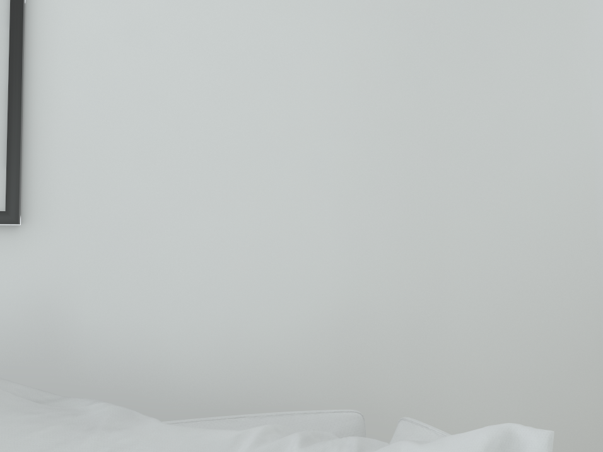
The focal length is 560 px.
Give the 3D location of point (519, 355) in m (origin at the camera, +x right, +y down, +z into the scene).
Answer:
(0.45, 0.27, 1.15)

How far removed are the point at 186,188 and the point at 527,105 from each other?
744 millimetres

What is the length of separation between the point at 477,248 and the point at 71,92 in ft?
2.65

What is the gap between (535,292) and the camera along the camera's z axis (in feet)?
3.85

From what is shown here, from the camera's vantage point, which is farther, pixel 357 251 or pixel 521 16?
pixel 521 16

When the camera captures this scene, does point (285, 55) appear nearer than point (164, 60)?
No

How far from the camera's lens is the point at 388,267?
3.50ft

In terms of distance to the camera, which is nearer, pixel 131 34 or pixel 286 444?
pixel 286 444

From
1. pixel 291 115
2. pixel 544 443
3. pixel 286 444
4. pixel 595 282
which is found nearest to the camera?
pixel 544 443

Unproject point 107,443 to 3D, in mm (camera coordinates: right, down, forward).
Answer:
(-176, 197, 505)

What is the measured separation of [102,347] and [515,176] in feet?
2.85

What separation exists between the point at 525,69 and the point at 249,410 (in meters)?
0.90

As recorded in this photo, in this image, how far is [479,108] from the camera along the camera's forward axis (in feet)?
3.79

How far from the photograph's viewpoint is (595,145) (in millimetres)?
1241

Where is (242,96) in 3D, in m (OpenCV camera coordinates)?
(-0.11, -0.23, 1.00)

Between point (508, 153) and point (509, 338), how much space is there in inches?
15.0

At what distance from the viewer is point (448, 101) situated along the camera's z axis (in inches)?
44.6

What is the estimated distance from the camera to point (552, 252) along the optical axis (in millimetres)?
1193

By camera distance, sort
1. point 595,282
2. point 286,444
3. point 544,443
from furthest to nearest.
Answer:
point 595,282, point 286,444, point 544,443

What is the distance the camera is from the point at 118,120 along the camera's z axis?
93 cm

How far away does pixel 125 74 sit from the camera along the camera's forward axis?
934mm

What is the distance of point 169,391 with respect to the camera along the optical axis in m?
0.93

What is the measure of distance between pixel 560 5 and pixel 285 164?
0.74 m
